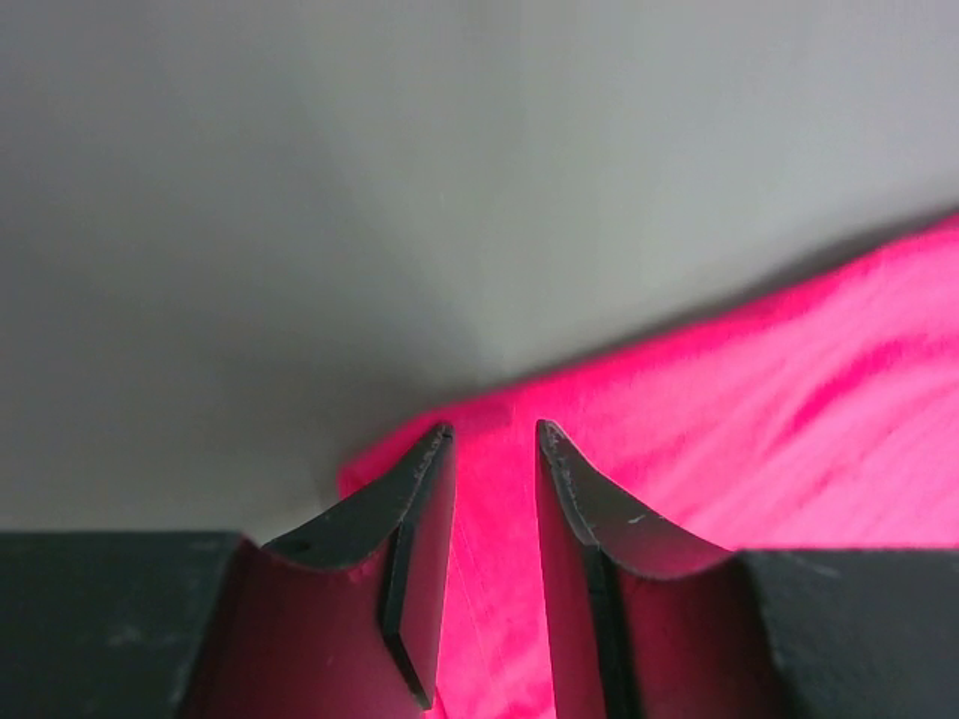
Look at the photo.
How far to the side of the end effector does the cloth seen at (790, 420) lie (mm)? 116 mm right
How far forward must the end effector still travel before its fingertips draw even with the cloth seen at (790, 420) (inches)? 1.9 in
